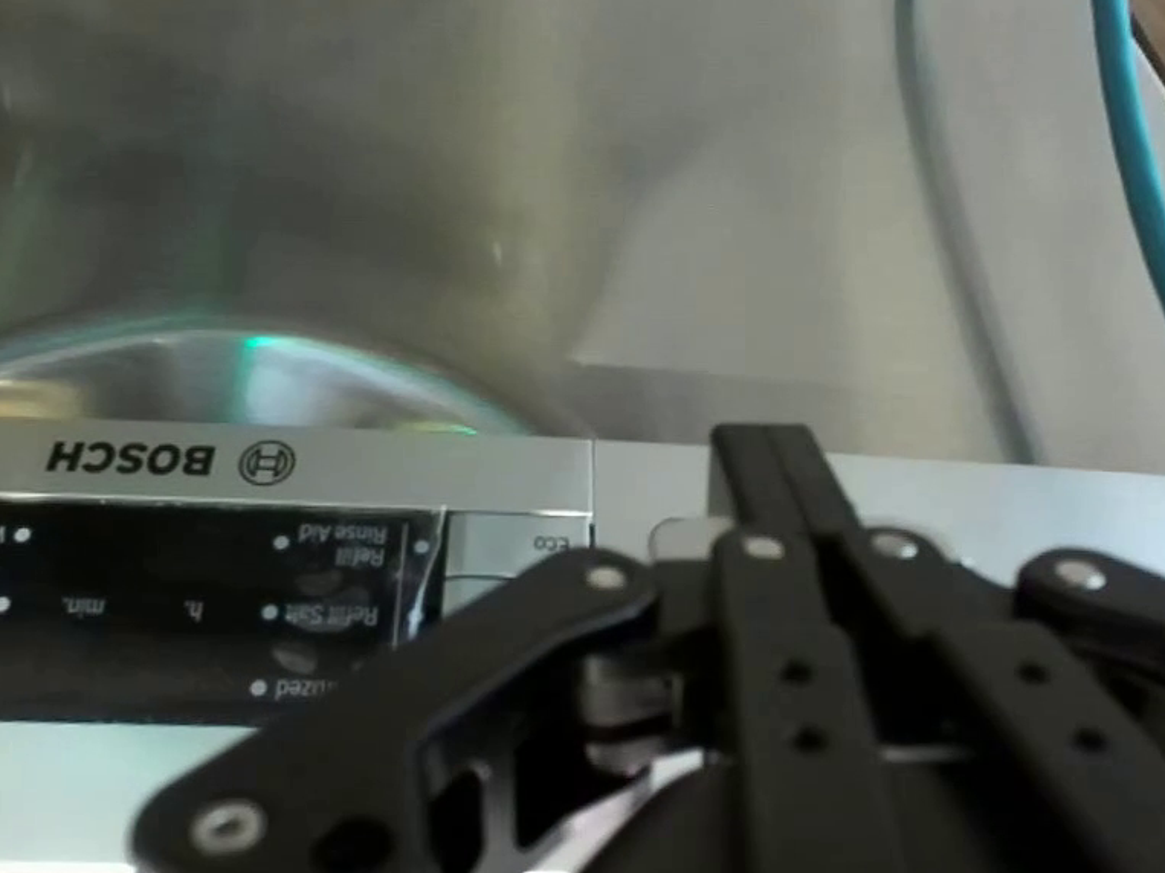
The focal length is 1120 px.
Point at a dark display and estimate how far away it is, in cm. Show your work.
Pixel: (57, 612)
Edges: (111, 720), (116, 505)
Size in the image = √((116 − 111)² + (720 − 505)²) = 215 px
Physical size ≈ 4.4 cm
Distance from the camera = focal length × physical size ÷ size in the image = 1120 × 4.4 ÷ 215 = 22.9 cm
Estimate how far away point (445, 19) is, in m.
0.395
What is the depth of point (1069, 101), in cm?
38.1
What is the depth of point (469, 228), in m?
0.322
